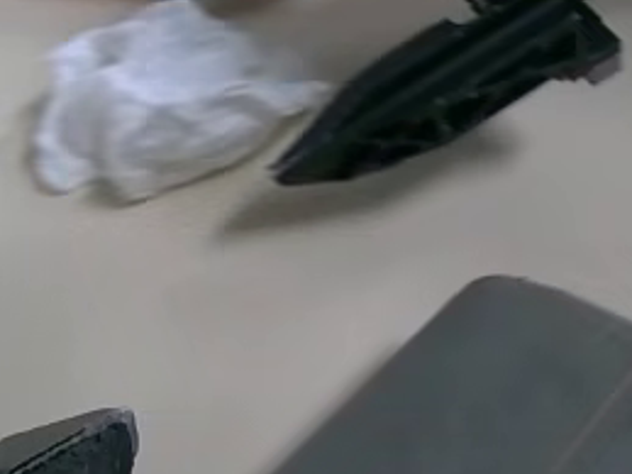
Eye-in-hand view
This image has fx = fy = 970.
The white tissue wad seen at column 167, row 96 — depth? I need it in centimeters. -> Roughly 24.2 centimeters.
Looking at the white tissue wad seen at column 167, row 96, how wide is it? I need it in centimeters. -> I'd estimate 4.4 centimeters.
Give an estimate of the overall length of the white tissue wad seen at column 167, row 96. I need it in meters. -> Looks like 0.068 meters.
